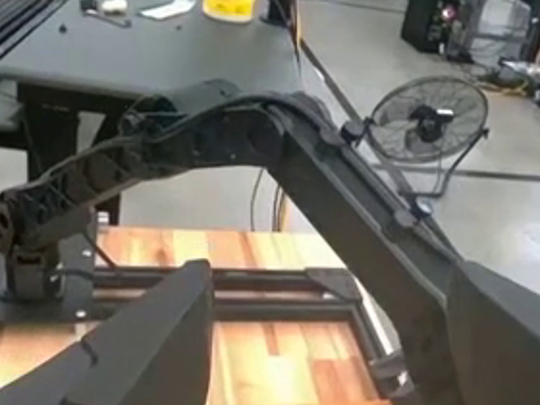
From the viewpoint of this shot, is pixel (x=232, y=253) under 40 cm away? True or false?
false
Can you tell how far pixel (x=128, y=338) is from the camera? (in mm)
about 75 mm
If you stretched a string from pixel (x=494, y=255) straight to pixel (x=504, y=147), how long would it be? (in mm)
about 1255 mm
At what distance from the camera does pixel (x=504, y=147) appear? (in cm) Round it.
about 367 cm
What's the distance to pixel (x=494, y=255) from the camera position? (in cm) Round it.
about 263 cm
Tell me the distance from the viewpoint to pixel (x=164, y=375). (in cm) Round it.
about 7 cm
